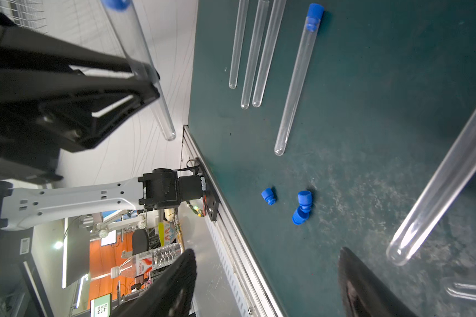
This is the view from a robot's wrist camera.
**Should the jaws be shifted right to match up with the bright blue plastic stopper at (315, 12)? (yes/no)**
yes

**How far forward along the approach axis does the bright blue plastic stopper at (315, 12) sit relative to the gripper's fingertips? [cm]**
17.8

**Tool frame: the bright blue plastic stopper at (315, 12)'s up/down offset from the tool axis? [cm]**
12.6 up

